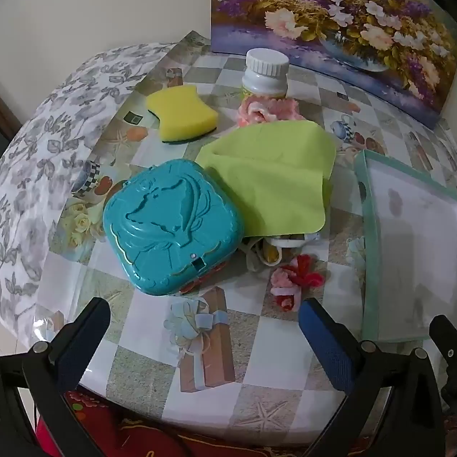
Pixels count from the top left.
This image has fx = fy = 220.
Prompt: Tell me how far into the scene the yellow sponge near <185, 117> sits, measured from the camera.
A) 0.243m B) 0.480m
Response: A

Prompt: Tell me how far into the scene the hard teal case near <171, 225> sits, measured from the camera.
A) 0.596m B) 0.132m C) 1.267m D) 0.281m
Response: B

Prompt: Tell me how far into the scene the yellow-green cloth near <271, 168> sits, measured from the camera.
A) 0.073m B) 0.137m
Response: B

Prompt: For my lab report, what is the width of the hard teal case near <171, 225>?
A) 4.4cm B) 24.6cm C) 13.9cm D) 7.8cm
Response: D

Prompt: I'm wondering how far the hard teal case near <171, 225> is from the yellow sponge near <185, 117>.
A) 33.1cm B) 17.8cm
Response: B

